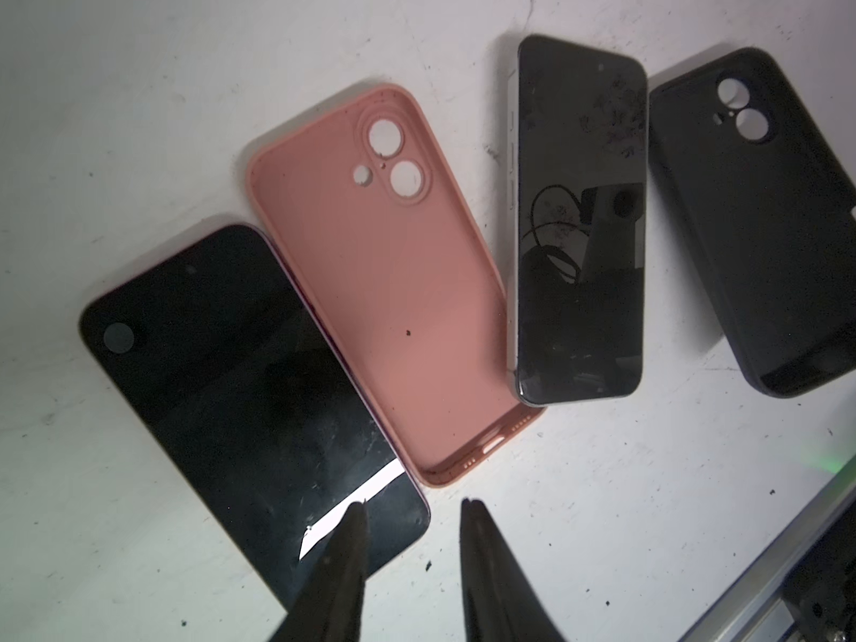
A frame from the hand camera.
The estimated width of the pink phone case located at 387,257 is 8 cm.
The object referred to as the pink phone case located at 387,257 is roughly 15 cm long.
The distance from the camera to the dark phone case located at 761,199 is 18 cm.
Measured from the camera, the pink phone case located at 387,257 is 15 cm away.
